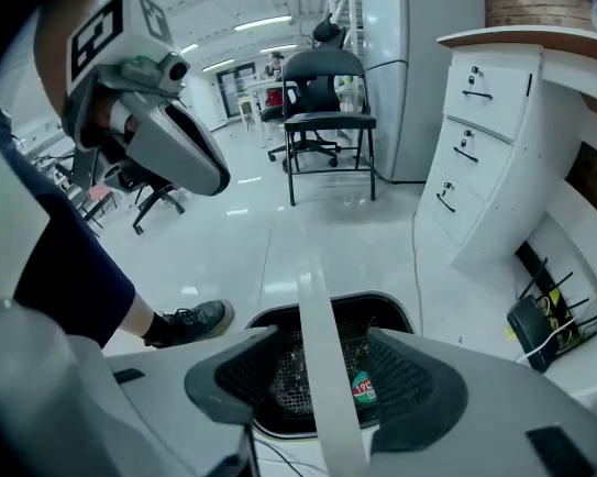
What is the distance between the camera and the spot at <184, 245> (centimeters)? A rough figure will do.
81 cm.
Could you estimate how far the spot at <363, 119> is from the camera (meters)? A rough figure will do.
0.55 m.
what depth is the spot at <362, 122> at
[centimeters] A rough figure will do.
56 cm.
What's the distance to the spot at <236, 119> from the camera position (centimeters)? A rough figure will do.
438 cm.
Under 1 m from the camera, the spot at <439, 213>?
Yep.
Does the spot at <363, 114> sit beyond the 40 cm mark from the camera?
Yep.
